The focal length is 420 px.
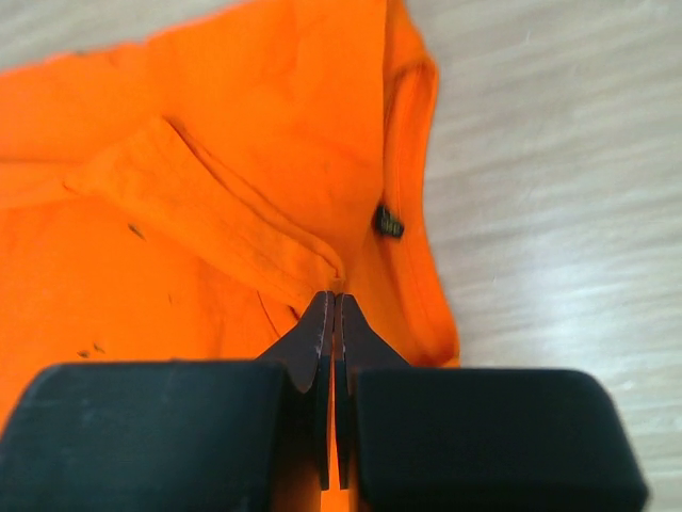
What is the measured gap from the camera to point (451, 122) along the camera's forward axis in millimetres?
210

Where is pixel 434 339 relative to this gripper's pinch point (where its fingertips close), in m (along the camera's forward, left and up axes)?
(0.061, -0.049, -0.024)

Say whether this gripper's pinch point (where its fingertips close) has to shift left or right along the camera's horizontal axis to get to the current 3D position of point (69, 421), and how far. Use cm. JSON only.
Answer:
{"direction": "left", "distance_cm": 1.8}

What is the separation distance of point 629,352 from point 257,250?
0.190 metres

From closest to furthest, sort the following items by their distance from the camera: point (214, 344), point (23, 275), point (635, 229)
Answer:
point (635, 229) < point (214, 344) < point (23, 275)

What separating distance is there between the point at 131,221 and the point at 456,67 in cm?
20.6

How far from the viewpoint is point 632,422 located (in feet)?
0.639

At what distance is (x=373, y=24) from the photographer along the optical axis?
200 mm

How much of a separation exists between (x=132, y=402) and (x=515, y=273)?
200mm

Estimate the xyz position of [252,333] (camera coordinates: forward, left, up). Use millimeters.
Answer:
(240, 52, -45)

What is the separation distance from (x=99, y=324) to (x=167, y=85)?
6.06 inches

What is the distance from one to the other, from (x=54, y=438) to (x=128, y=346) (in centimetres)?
25.8

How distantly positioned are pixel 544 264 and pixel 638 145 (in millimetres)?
68

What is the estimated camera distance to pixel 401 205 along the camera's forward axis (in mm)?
212

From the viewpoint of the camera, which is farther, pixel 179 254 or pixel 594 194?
pixel 179 254

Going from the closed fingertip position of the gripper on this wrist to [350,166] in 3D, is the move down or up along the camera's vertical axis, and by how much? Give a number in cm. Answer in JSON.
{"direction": "up", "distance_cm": 6.3}

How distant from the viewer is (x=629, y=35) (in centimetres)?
19.0

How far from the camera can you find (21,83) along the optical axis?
262 mm

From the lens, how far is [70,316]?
0.882ft

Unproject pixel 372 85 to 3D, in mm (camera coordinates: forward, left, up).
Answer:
(204, -15, 83)

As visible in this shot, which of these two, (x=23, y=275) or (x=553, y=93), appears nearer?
(x=553, y=93)

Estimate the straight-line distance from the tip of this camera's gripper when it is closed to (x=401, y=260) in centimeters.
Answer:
7.3

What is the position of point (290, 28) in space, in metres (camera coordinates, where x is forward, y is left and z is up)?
(0.218, 0.028, 0.120)

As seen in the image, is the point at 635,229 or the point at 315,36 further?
the point at 315,36

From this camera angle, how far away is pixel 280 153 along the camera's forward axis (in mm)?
226

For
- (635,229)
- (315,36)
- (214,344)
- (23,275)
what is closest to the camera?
(635,229)

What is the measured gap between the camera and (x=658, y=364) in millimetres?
191
